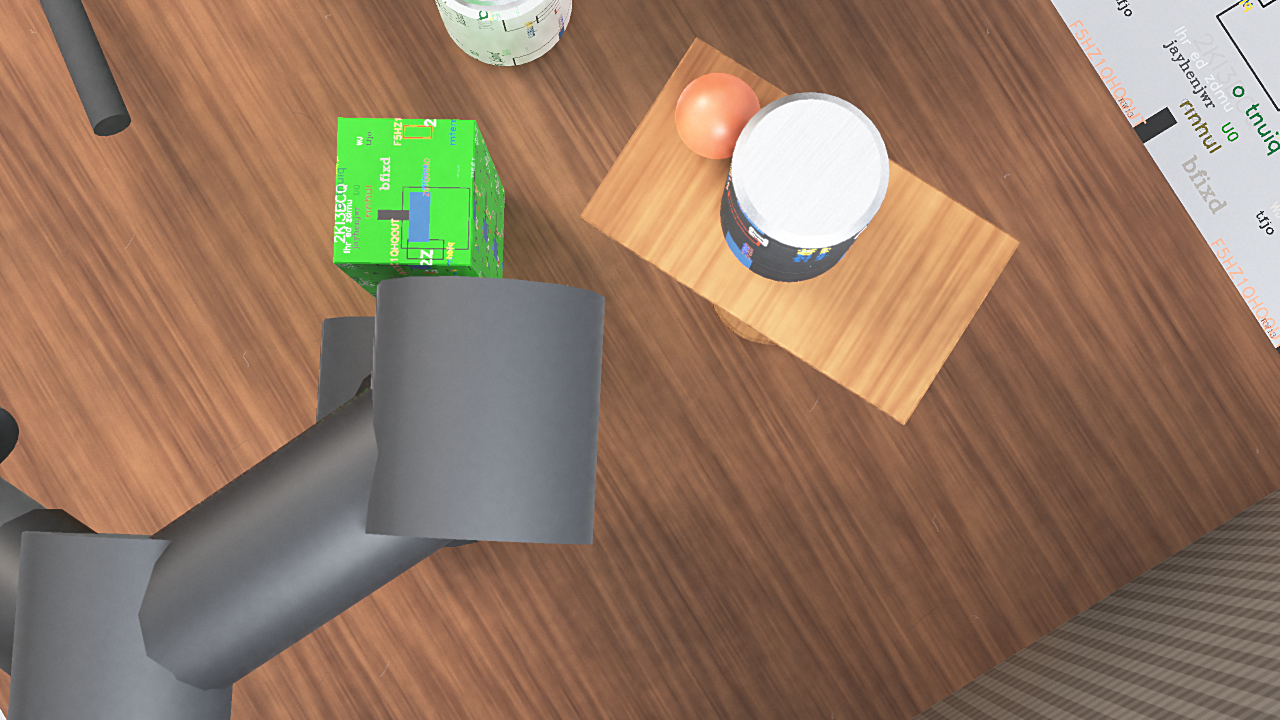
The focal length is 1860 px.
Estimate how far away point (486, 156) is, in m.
0.98
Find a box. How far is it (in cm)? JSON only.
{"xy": [416, 201], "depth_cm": 90.7}
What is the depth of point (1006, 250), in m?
0.90
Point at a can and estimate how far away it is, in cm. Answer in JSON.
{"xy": [802, 186], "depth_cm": 77.5}
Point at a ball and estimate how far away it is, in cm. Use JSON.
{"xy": [715, 114], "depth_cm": 86.1}
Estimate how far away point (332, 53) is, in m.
1.12
